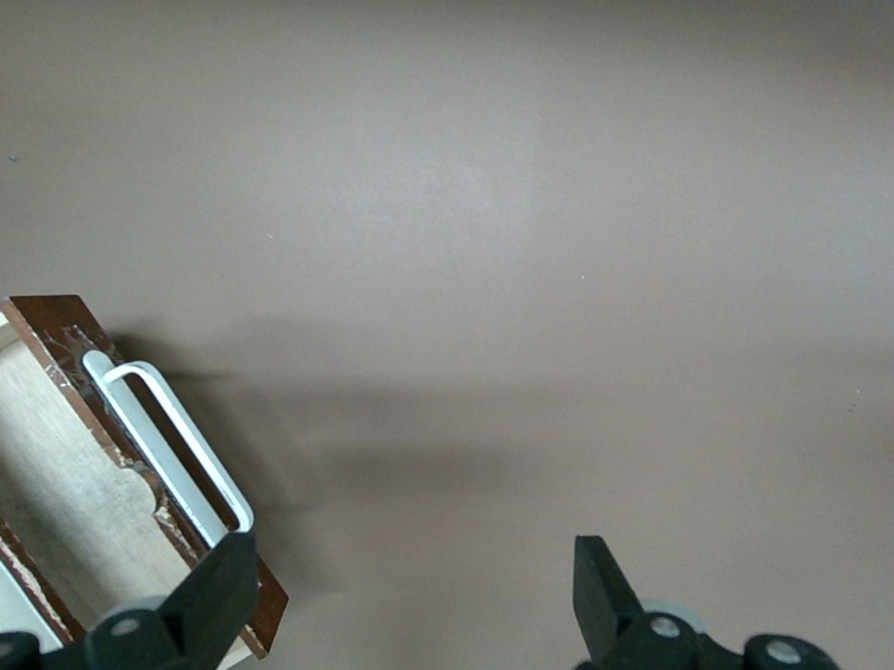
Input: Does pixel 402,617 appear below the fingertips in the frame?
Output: yes
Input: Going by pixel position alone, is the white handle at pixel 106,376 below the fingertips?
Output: no
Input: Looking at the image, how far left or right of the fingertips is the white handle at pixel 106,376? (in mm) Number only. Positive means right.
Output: -251
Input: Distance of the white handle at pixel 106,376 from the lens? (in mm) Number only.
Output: 413
